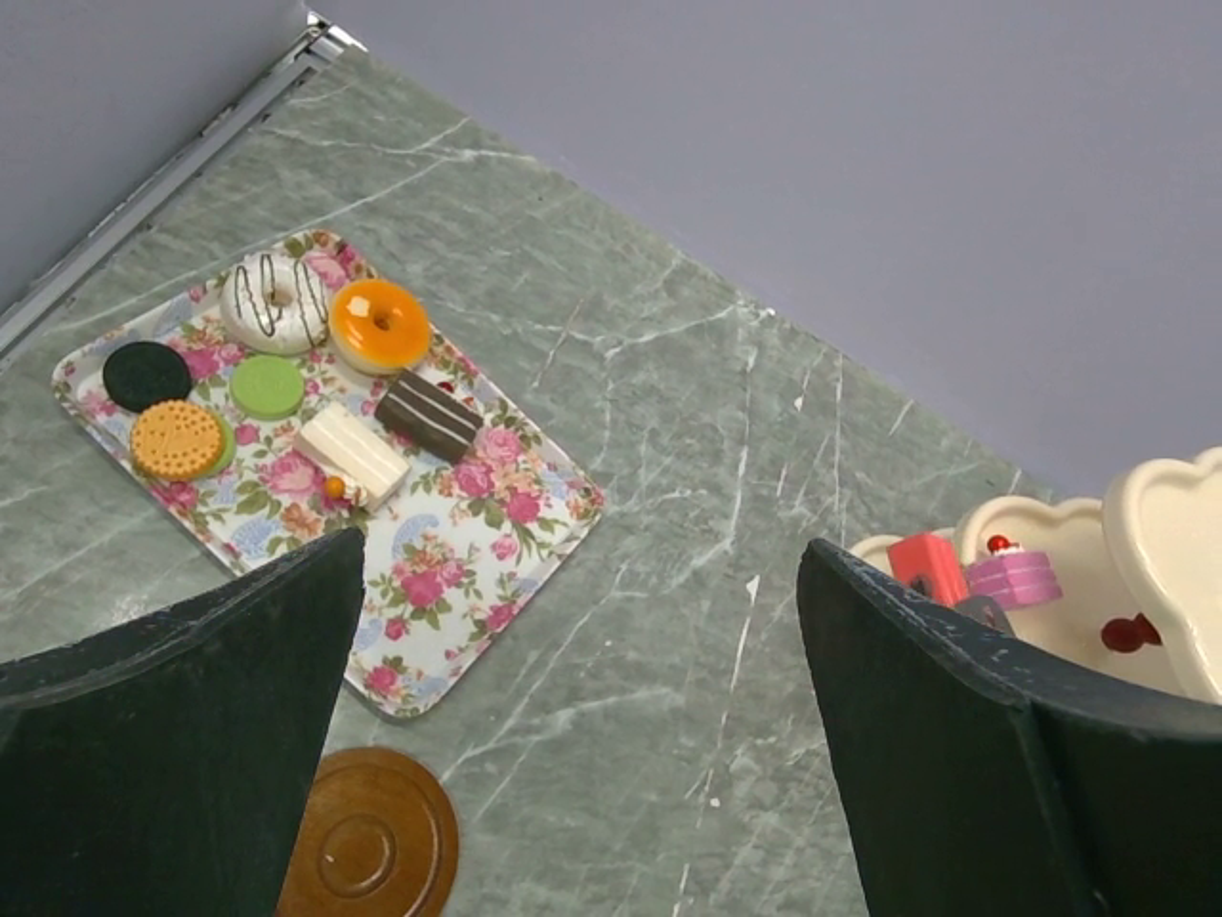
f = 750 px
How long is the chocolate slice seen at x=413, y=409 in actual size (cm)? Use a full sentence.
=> The span of the chocolate slice seen at x=413, y=409 along its longest direction is 6.5 centimeters.
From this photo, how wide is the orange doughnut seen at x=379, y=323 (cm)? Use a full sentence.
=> The orange doughnut seen at x=379, y=323 measures 6.5 centimeters across.
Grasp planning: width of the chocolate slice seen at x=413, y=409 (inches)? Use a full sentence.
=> The real-world width of the chocolate slice seen at x=413, y=409 is close to 1.5 inches.
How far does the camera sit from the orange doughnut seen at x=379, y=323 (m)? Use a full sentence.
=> The orange doughnut seen at x=379, y=323 has a depth from the camera of 0.514 meters.
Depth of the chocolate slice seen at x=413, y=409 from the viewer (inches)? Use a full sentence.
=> From the lens, the chocolate slice seen at x=413, y=409 is about 19.5 inches away.
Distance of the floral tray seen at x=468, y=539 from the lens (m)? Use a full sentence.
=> Looking through the camera, the floral tray seen at x=468, y=539 is about 0.502 meters away.
